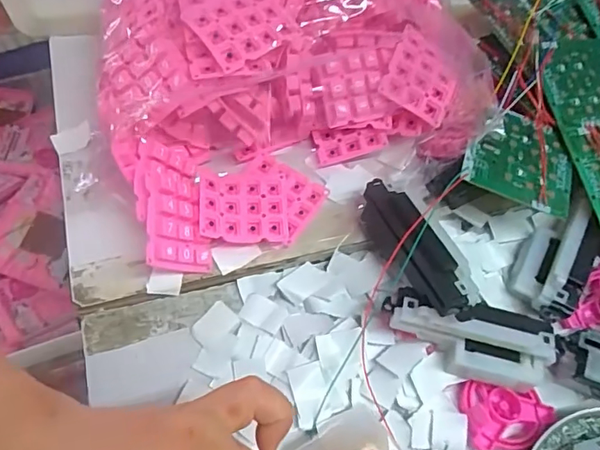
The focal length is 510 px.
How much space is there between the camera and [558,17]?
16.66 inches

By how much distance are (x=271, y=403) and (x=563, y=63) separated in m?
0.324

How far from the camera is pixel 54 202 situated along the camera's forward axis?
96.9 cm

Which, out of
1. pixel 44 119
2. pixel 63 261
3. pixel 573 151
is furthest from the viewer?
pixel 44 119

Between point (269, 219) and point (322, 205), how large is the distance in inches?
1.77

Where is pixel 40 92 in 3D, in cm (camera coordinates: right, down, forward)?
(-63.6, -32.4, 123.3)

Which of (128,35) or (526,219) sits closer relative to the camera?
(128,35)

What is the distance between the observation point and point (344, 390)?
32.0 cm

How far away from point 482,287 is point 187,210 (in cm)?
20.6

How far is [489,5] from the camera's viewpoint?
1.297 ft

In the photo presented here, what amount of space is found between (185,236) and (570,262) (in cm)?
24.7

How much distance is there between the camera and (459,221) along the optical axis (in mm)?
363

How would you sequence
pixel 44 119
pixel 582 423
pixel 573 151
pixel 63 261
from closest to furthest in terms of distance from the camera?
pixel 582 423 → pixel 573 151 → pixel 63 261 → pixel 44 119

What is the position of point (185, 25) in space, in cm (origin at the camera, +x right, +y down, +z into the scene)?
(-7.1, -12.3, 31.1)

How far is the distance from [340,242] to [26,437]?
215 millimetres

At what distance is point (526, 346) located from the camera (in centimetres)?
29.7

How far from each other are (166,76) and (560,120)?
271 mm

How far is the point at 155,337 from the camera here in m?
0.328

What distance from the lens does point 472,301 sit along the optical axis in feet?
0.953

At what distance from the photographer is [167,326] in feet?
1.087

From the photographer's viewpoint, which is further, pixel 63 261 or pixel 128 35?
pixel 63 261

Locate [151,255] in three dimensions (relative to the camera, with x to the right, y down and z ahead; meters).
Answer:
(-0.087, 0.018, 0.298)

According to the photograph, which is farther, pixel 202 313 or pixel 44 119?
pixel 44 119
